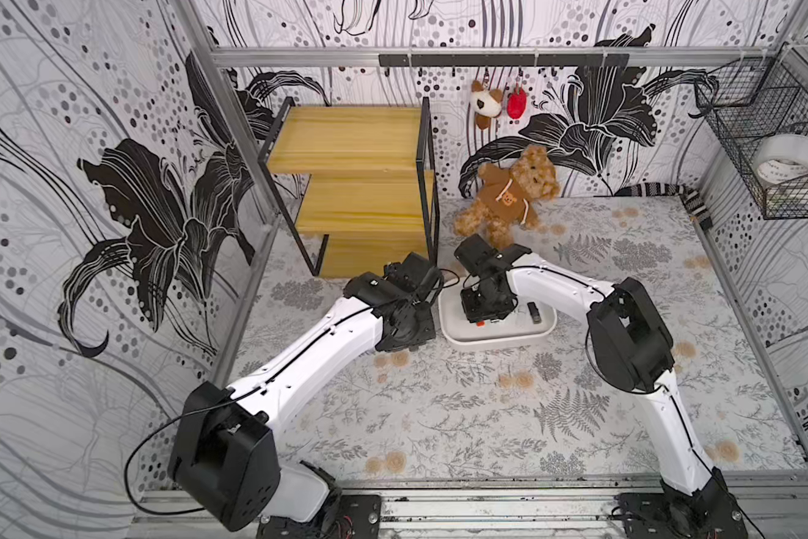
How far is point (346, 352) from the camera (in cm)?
53.1
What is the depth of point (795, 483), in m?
0.81
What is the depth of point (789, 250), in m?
0.94
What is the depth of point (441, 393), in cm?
89.8
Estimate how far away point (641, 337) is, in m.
0.60
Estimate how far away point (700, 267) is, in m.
1.09
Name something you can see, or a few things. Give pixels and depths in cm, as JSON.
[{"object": "striped fabric piece", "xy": [692, 197], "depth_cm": 123.4}, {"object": "white tape roll", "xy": [785, 156], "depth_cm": 73.5}, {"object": "black wire basket", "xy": [802, 148], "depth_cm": 73.9}]
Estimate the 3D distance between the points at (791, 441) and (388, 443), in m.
0.75
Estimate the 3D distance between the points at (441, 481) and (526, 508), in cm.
15.6
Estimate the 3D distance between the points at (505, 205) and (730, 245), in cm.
58.7
